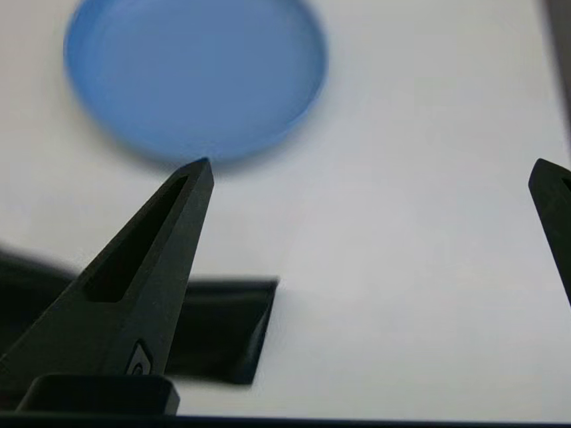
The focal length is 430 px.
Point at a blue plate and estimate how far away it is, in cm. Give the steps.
Location: (195, 56)
Edge pixels: (63, 56), (326, 62)
Apparent size = √((326 − 63)² + (62 − 56)²) = 263 px
Physical size ≈ 20.4 cm
Depth = focal length × physical size ÷ apparent size = 430 × 20.4 ÷ 263 = 33.4 cm
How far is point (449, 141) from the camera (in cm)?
38.6
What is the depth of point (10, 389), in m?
0.064
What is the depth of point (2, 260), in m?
0.248
